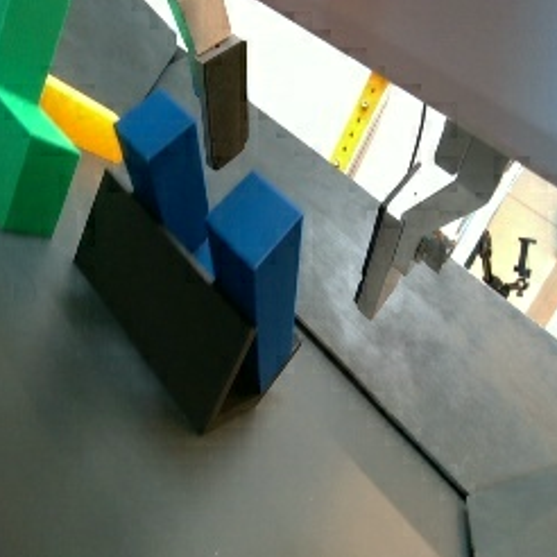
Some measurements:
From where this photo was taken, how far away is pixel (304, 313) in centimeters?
The camera is separated from pixel (304, 313) by 40.4 cm.
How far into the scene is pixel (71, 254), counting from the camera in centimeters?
In camera coordinates, pixel (71, 254) has a depth of 21.7 cm.
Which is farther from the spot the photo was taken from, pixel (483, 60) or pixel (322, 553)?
In this photo, of pixel (483, 60) and pixel (322, 553), the more distant one is pixel (322, 553).
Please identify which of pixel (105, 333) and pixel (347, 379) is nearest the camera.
Comparing pixel (105, 333) and pixel (347, 379), the smaller distance from the camera belongs to pixel (105, 333).
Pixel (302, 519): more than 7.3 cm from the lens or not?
Yes
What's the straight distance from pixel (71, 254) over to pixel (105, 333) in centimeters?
The actual distance between pixel (71, 254) and pixel (105, 333) is close to 6.2 cm.
